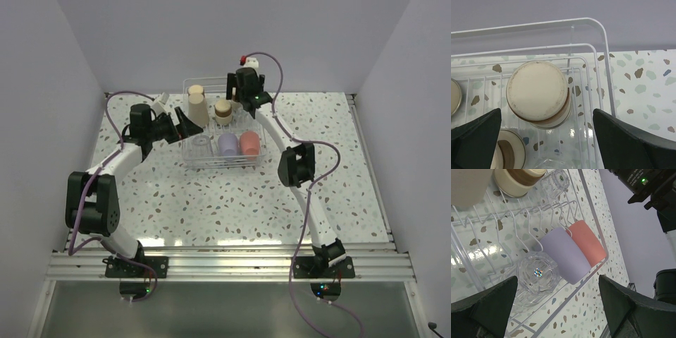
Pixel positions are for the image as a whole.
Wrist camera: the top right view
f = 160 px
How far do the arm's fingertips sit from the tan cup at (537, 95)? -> The Euclidean distance from the gripper fingertips to the tan cup at (537, 95) is 22 mm.
